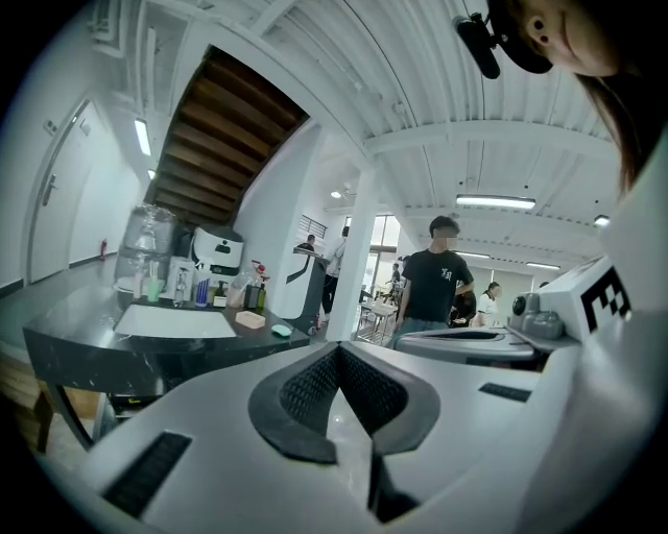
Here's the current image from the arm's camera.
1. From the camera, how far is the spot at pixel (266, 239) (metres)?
1.55 m
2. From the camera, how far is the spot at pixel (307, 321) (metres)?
1.90 m
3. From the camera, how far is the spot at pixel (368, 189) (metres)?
1.96 m
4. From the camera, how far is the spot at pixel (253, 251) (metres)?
1.70 m
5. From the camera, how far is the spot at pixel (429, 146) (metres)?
1.54 m
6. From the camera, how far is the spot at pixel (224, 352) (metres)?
0.40 m
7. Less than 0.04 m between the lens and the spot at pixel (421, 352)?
no
